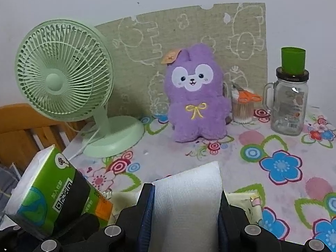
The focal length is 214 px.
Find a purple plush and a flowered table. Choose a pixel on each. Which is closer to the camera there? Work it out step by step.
Purple plush: at (197, 96), depth ≈ 43.5 cm
Flowered table: at (321, 186), depth ≈ 30.0 cm
Comparison: 30.0 < 43.5
Answer: flowered table
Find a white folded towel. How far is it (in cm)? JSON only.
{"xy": [187, 210], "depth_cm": 9.4}
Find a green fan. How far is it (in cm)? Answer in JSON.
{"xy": [66, 82], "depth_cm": 33.0}
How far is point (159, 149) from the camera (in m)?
0.47
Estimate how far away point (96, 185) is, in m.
0.40
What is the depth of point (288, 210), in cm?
28.1
